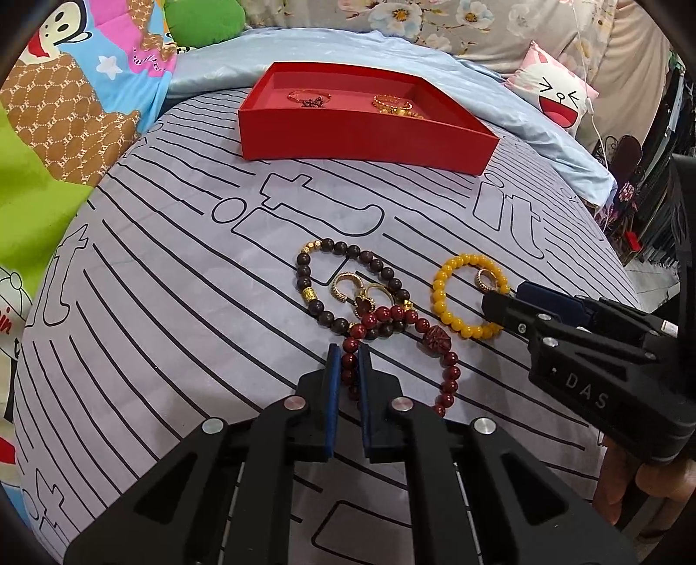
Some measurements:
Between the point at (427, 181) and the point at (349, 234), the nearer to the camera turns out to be the point at (349, 234).
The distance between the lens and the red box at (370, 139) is 20.2 centimetres.
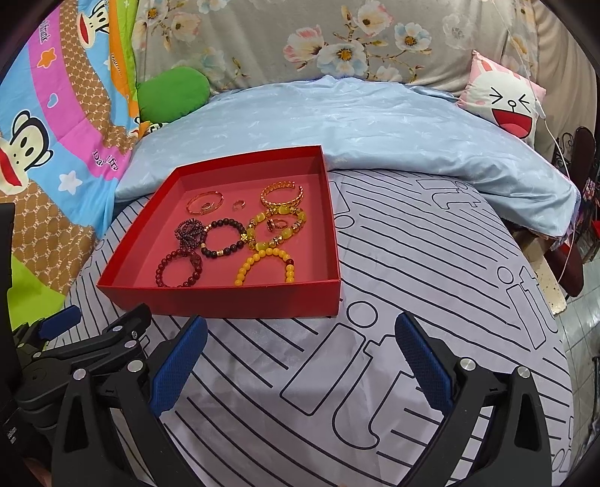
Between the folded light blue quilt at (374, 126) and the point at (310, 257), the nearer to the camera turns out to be the point at (310, 257).
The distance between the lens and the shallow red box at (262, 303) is 16.8 centimetres.
